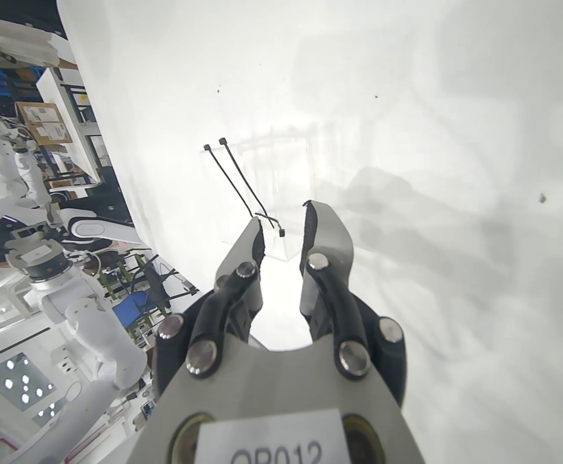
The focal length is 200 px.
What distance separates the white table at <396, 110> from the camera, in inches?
4.3 inches

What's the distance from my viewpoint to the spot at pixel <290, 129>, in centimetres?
15.6 centimetres

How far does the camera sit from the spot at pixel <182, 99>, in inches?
9.2 inches

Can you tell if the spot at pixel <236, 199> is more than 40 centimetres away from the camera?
no

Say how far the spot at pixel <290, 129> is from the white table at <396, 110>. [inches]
3.0 inches

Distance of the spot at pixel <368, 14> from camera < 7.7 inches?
yes

